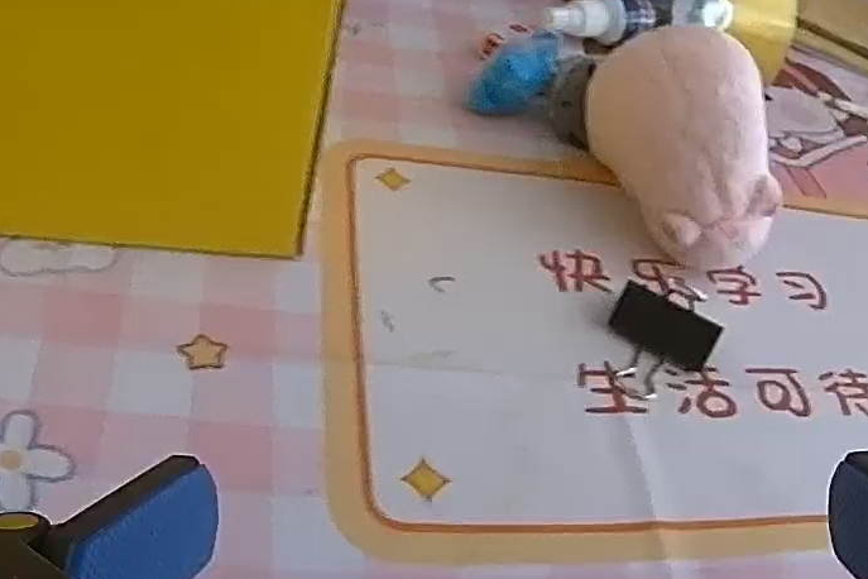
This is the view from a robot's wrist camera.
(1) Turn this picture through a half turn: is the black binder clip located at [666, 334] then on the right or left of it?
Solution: left
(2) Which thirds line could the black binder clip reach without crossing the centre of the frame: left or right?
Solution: right
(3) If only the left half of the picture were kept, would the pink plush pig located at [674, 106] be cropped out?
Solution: yes
